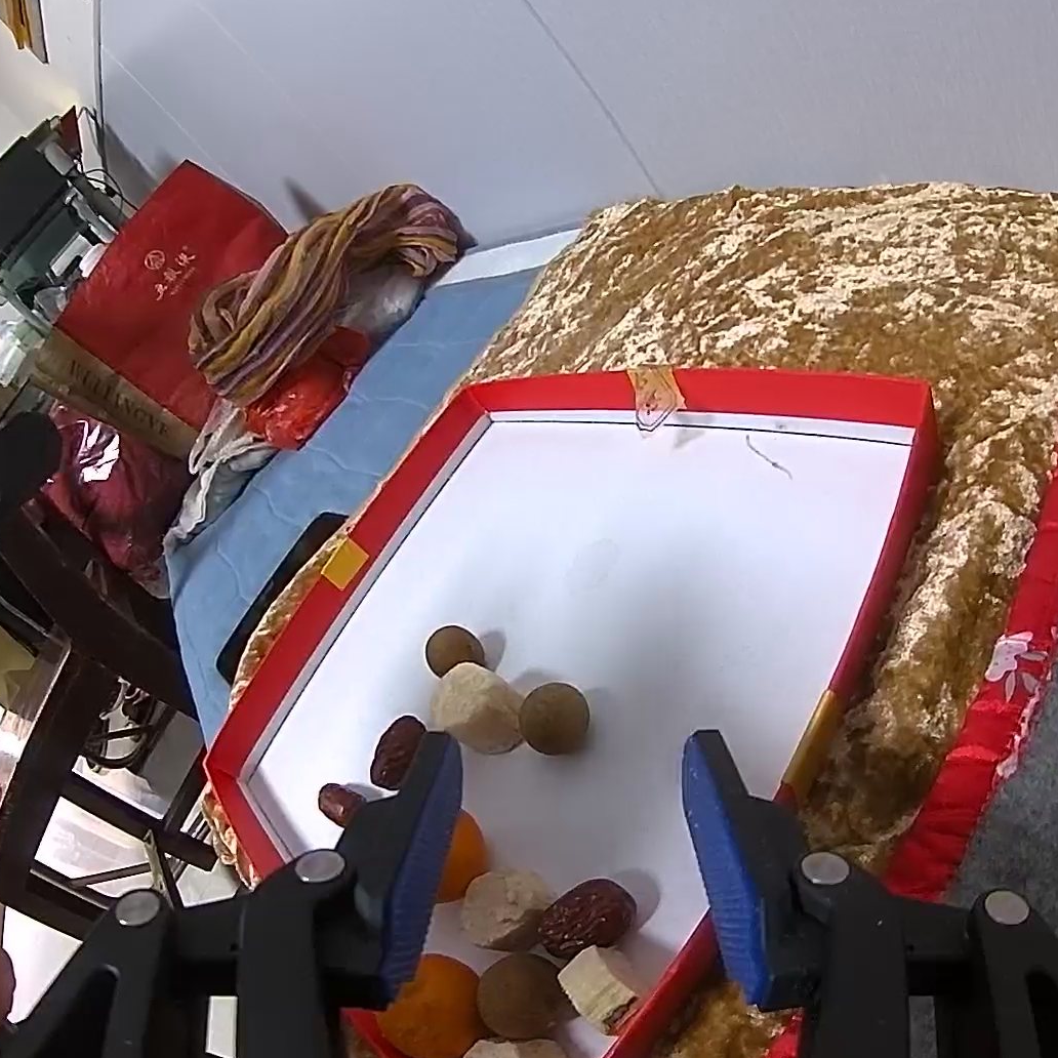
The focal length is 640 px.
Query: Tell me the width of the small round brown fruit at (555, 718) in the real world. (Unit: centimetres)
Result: Around 2.2 cm across.
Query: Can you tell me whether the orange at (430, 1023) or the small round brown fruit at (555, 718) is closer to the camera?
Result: The orange is closer to the camera.
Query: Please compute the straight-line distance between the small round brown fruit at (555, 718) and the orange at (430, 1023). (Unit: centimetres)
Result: Close to 10.0 cm.
